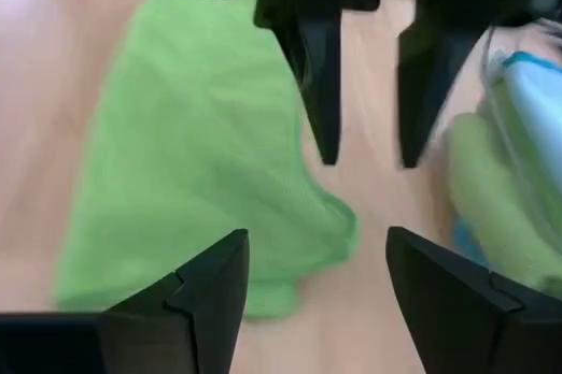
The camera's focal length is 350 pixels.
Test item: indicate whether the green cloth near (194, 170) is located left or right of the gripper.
My answer: left.
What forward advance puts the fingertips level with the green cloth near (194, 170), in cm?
The green cloth near (194, 170) is 13 centimetres ahead.
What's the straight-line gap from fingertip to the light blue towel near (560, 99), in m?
That's about 0.25 metres.
